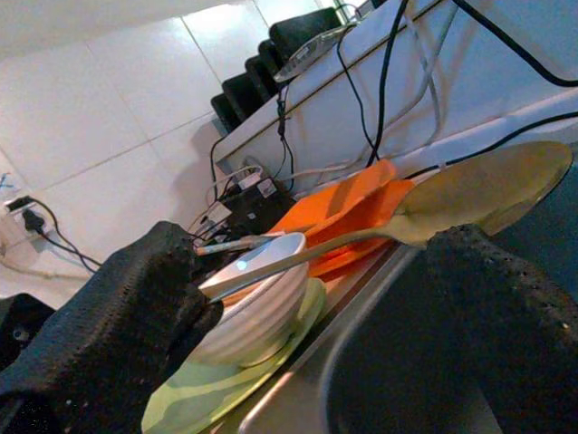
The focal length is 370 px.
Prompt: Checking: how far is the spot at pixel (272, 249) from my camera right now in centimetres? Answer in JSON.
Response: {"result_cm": 38.9}

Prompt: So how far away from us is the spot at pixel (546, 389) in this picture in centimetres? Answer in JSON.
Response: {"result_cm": 6.0}

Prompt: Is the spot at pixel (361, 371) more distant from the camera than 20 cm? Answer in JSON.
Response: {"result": true}

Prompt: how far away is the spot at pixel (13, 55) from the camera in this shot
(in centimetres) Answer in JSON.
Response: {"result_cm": 77.7}

